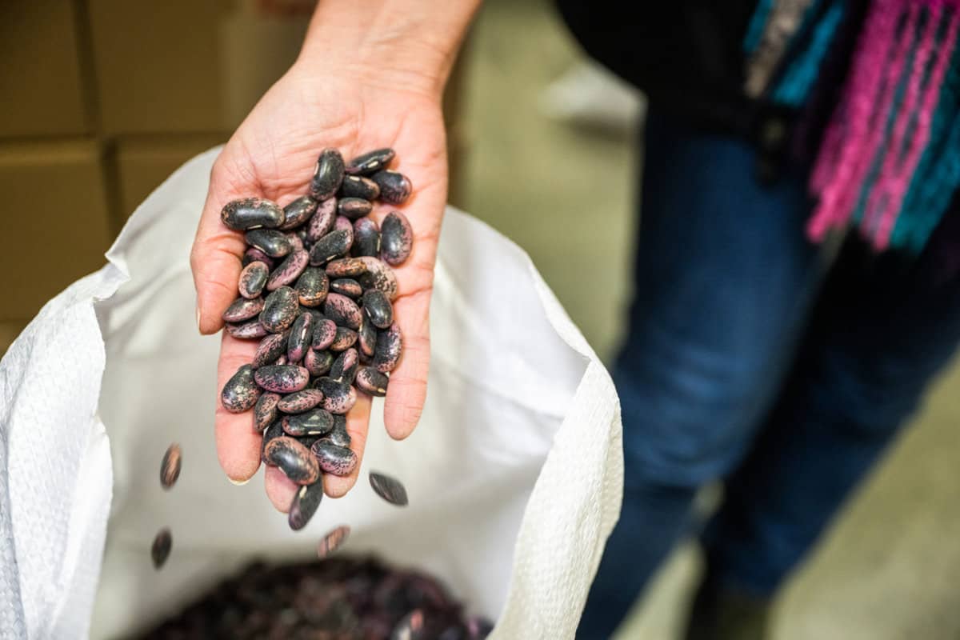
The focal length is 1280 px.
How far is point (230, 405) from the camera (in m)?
0.415
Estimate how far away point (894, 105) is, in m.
0.479
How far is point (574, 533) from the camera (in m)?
0.394
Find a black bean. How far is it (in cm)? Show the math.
Location: (251, 214)
Edges: (220, 214), (282, 214)
Apparent size = 282 − 220 = 62 px
Real size ≈ 2.1 cm
Distance from the camera = focal length × real size ÷ apparent size = 1280 × 2.1 ÷ 62 = 43.4 cm
